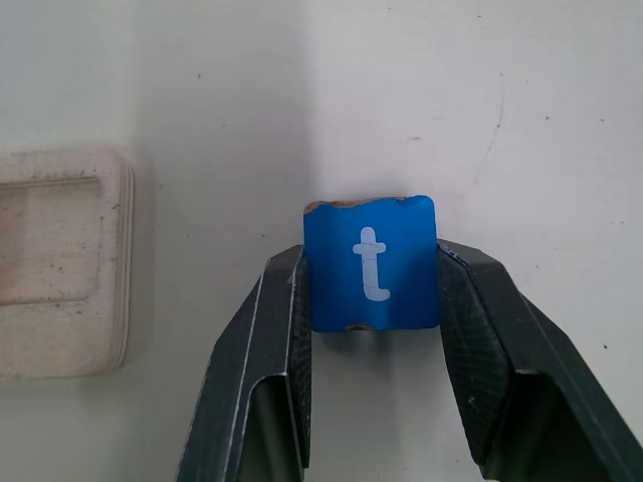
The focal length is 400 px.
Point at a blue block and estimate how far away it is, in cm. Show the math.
Location: (372, 255)
Edge pixels: (368, 201), (374, 328)
Size in pixels = sqrt((374 - 368)**2 + (328 - 201)**2) = 127 px
Physical size ~ 3.0 cm
Distance = focal length * physical size / size in pixels = 400 * 3.0 / 127 = 9.4 cm
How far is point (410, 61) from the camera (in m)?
0.118
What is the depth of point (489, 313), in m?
0.066
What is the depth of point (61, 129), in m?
0.115
